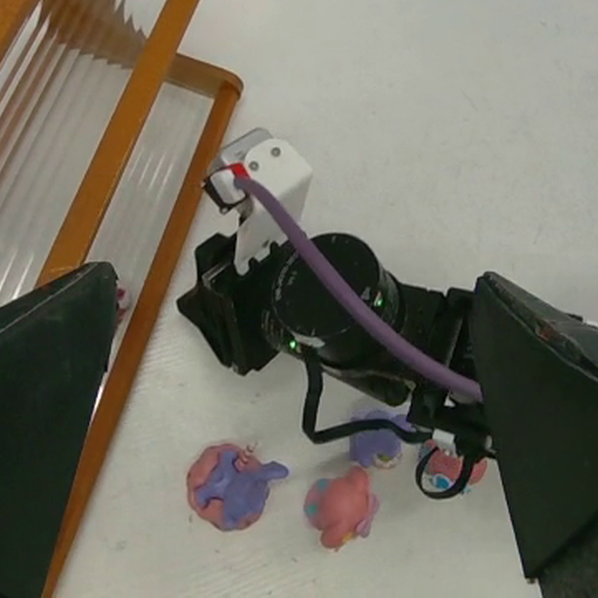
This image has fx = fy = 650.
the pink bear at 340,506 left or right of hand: Right.
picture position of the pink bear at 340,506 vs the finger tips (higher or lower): Lower.
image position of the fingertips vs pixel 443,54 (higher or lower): Lower.
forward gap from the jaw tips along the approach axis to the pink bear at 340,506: 5 centimetres.
